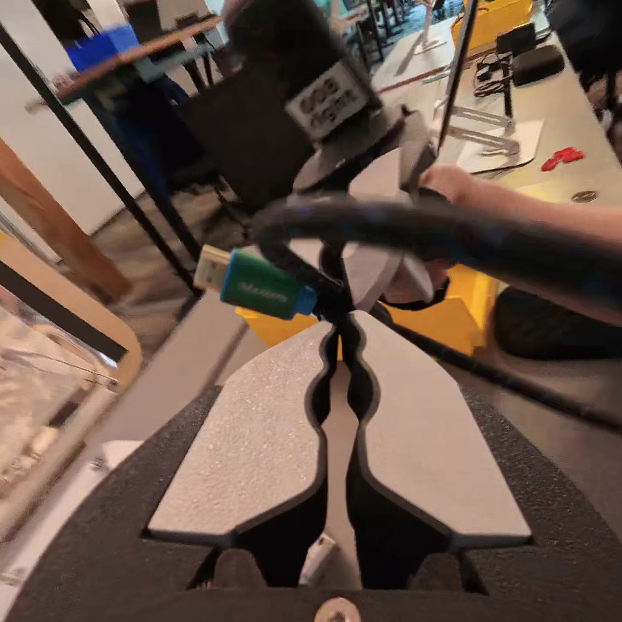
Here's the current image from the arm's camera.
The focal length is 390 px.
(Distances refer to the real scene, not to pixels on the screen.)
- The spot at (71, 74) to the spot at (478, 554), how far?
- 2805 mm.
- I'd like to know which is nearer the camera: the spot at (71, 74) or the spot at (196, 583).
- The spot at (196, 583).
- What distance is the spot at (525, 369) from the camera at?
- 387 mm.
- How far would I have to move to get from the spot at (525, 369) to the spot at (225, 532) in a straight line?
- 405 mm.
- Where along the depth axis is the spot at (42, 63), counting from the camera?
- 4999 mm.
